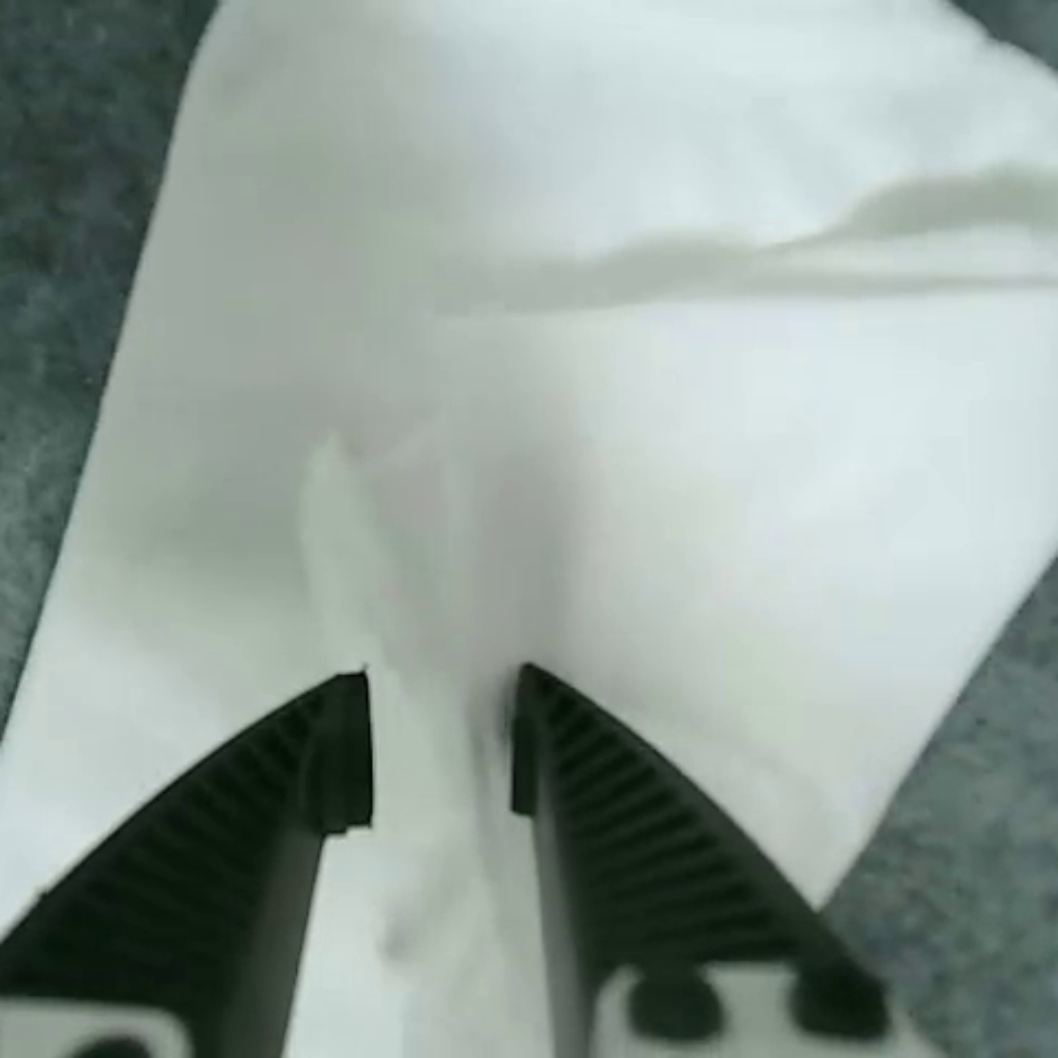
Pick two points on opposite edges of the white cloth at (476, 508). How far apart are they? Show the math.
Physical size ≈ 12.3 cm
Edge pixels: (106, 398), (979, 658)
Apparent size = sqrt((979 - 106)^2 + (658 - 398)^2) = 911 px
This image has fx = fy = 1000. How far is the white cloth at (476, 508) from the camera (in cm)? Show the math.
Distance from the camera = focal length * physical size / apparent size = 1000 * 12.3 / 911 = 13.5 cm
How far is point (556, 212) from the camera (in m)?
0.122
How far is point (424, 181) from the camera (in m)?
0.121
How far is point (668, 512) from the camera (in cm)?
13.3
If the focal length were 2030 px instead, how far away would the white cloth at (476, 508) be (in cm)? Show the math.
Distance from the camera = focal length * physical size / apparent size = 2030 * 12.3 / 911 = 27.4 cm
